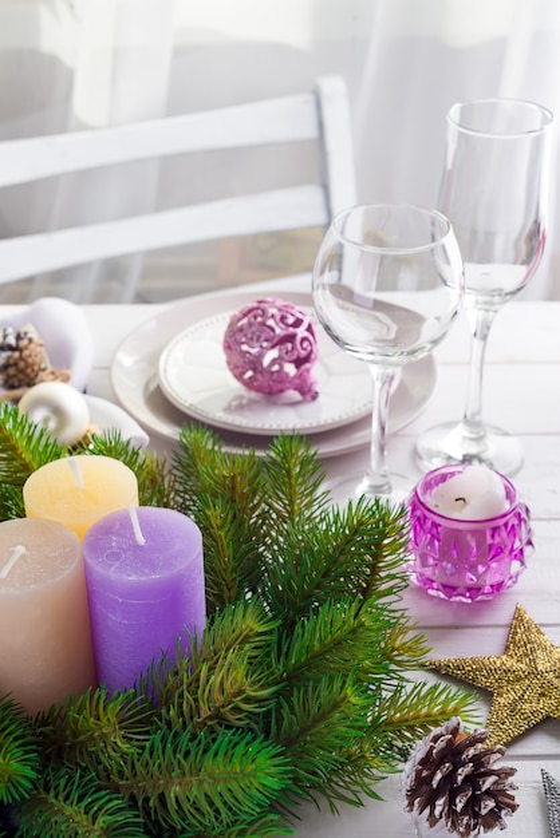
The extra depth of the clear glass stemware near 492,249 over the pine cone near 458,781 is 10.7 inches.
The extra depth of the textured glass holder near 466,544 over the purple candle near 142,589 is 7.1 inches.
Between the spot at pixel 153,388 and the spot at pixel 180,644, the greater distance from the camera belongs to the spot at pixel 153,388.
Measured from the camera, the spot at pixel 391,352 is 39.4 inches away.
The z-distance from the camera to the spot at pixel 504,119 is 43.7 inches.
